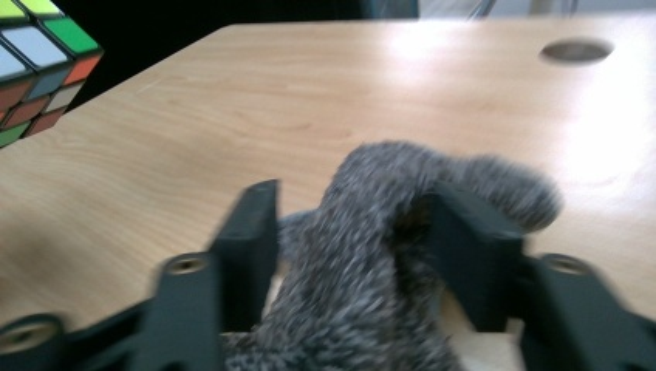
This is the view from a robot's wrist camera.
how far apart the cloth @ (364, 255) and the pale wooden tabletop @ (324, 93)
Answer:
25.2 cm
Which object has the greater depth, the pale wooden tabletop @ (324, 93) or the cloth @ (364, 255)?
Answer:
The pale wooden tabletop
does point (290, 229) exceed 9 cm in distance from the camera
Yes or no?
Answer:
Yes
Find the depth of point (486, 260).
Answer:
7.0 cm
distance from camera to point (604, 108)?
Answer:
22.4 cm
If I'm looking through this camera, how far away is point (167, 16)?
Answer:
108.5 cm
